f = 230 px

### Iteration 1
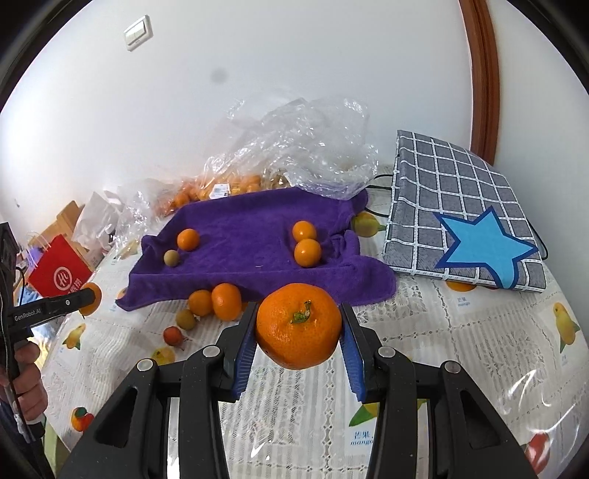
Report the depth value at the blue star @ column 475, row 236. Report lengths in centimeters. 23.5 cm

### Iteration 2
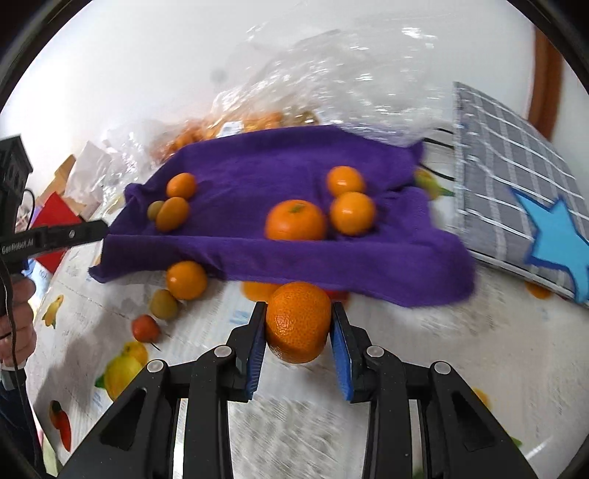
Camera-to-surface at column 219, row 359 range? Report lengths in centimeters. 7.2 cm
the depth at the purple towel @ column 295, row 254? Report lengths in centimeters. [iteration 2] 14.3 cm
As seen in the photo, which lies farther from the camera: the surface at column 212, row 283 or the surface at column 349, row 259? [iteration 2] The surface at column 212, row 283
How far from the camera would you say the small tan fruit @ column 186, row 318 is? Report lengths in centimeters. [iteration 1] 23.1 cm
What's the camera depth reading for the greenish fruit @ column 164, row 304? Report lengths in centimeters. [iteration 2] 15.1 cm
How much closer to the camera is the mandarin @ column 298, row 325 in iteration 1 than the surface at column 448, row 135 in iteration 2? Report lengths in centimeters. 17.4 cm
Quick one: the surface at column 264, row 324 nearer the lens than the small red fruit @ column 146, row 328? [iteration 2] Yes
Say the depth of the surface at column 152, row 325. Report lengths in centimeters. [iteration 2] 14.2 cm
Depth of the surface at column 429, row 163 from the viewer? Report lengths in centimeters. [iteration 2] 24.0 cm
